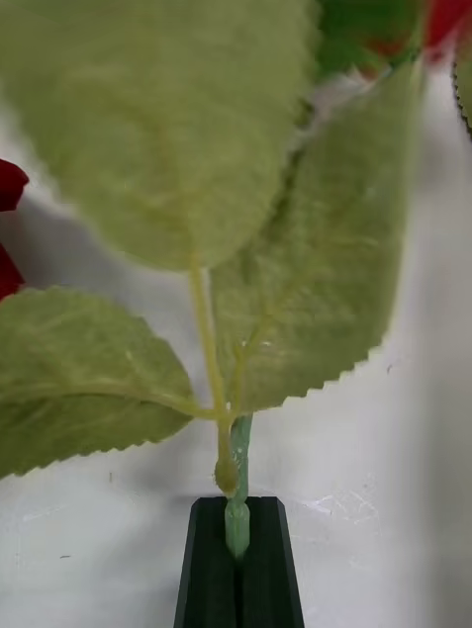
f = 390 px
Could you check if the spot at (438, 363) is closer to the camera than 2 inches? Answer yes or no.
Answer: No
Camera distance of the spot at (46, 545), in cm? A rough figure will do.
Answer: Roughly 9 centimetres
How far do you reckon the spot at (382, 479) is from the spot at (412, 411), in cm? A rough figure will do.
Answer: Roughly 2 centimetres
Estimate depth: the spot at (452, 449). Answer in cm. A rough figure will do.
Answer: Roughly 11 centimetres
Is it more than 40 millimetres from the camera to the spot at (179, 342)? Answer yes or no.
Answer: Yes
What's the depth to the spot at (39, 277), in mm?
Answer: Roughly 91 millimetres
